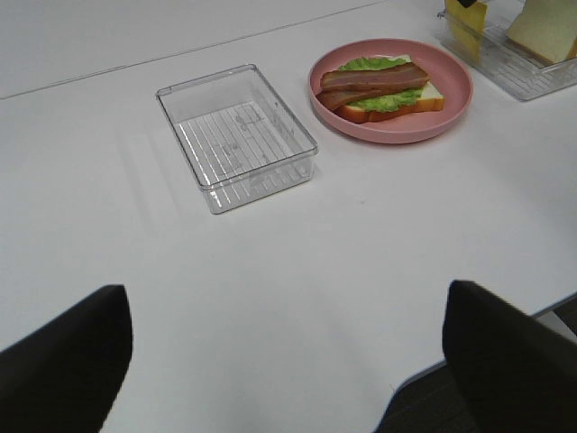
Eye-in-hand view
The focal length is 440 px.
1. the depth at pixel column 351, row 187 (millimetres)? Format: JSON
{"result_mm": 498}
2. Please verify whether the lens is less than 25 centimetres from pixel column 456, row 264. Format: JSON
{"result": false}
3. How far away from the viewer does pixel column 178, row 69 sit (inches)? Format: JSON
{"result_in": 26.5}
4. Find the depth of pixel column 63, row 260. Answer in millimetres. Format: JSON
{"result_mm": 446}
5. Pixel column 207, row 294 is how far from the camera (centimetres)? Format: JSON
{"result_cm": 41.3}
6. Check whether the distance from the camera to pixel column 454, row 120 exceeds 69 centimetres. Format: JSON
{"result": false}
